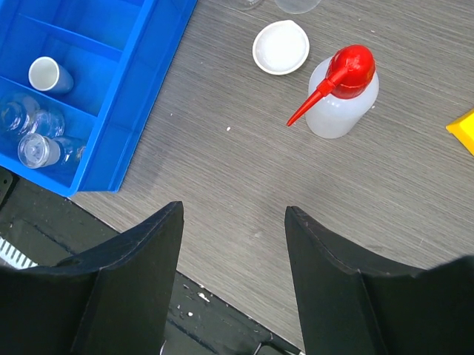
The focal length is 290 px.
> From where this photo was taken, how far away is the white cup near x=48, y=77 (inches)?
14.9 in
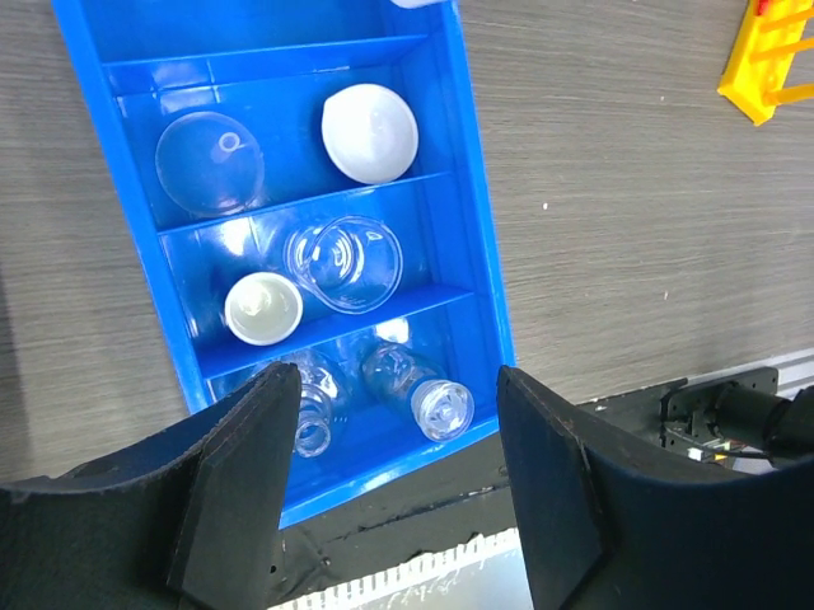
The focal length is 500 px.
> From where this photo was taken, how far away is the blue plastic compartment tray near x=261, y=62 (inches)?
11.2 in
